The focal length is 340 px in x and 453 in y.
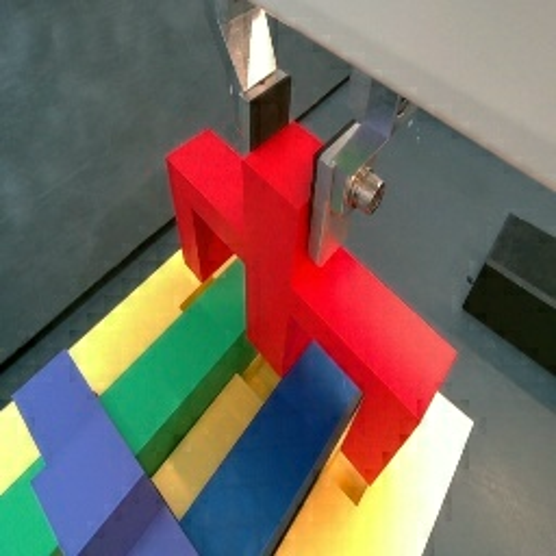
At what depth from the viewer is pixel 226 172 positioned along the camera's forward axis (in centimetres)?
17.9

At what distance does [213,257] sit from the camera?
225mm

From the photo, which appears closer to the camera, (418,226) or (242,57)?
(242,57)

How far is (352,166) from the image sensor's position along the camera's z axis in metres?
0.107

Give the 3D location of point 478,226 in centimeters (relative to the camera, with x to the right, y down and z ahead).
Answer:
(23.2, -4.5, 37.8)

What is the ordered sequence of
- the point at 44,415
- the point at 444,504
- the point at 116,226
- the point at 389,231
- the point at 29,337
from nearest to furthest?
1. the point at 44,415
2. the point at 444,504
3. the point at 29,337
4. the point at 116,226
5. the point at 389,231

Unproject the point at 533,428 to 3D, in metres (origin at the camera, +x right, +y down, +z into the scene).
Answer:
(0.205, 0.087, 0.263)

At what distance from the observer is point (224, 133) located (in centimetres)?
41.5

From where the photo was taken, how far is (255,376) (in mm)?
255

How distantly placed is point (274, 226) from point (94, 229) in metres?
0.263

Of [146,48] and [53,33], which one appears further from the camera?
[146,48]

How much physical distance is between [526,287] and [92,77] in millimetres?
417

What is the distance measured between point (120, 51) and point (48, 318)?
21.3 cm

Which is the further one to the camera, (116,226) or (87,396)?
(116,226)

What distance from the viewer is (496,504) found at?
0.237 m

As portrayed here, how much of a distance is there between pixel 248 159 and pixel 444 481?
0.571 ft

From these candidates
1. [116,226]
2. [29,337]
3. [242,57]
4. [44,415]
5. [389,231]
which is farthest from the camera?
[389,231]

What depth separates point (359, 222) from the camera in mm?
382

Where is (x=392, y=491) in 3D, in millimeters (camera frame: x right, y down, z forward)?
(68, 90, 191)

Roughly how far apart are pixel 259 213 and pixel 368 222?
10.58 inches

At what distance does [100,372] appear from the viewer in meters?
0.230

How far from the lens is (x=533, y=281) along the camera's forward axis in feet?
1.066

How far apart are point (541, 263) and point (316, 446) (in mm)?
285
